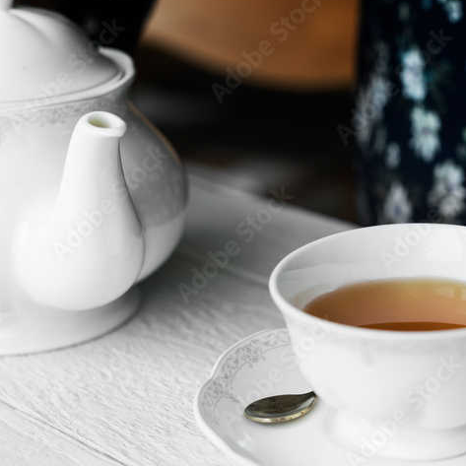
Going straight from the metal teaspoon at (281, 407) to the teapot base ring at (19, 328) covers one hundred thirty-five millimetres.
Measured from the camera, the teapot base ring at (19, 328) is five hundred sixty-three millimetres away.
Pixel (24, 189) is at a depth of five hundred thirty-three millimetres.
